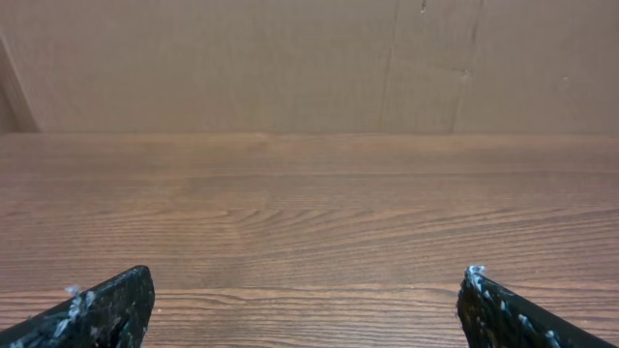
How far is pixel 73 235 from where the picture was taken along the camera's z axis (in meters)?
0.35

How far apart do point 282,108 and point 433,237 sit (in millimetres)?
360

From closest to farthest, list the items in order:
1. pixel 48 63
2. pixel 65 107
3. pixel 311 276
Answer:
pixel 311 276
pixel 48 63
pixel 65 107

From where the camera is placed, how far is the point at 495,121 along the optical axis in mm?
621

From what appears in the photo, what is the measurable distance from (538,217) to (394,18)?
374mm

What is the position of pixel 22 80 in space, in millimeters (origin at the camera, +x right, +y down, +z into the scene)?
(-511, -167, 552)

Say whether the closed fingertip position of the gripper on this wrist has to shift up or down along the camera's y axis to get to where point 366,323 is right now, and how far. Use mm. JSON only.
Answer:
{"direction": "down", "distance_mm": 93}

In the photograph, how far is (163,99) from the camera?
0.58 meters

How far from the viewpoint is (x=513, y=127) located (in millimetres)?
630

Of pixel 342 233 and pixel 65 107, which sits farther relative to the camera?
pixel 65 107

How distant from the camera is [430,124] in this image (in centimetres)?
61.9

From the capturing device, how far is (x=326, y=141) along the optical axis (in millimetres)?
582

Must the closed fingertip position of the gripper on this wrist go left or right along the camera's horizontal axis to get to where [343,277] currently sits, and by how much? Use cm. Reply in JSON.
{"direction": "right", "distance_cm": 3.4}

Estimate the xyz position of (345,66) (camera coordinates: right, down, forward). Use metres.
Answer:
(0.063, -0.194, 0.560)

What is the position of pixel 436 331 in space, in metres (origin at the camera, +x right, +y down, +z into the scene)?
(0.106, 0.131, 0.262)

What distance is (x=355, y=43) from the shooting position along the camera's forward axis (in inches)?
21.33

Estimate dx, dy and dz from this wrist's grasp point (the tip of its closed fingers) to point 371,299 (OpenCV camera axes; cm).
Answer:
(5.7, 8.1, 19.2)

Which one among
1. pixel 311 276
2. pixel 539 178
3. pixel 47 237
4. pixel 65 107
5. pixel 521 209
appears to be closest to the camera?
pixel 311 276

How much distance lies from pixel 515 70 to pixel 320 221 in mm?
483

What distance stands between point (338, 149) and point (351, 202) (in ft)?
0.52

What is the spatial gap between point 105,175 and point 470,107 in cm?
64.6

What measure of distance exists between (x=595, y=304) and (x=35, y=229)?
1.933 feet

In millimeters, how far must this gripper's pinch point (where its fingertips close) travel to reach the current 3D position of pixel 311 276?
224

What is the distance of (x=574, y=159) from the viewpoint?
53.8cm

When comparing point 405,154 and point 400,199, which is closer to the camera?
point 400,199

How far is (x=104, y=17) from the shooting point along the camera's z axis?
1.666 ft
